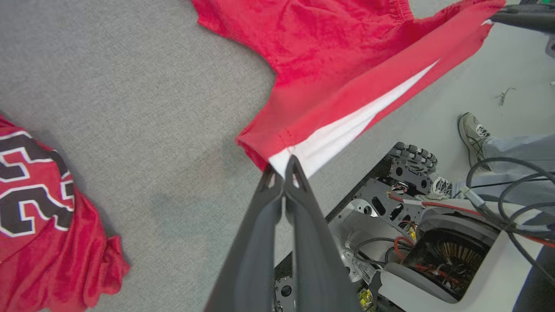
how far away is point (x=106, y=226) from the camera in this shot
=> About 0.206 m.
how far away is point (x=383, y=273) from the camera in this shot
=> About 0.296 m.
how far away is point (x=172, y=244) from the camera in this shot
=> About 0.227 m.
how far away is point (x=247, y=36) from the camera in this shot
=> About 0.248 m.
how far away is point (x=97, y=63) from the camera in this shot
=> About 0.207 m.
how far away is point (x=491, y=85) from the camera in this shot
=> About 1.037 m.
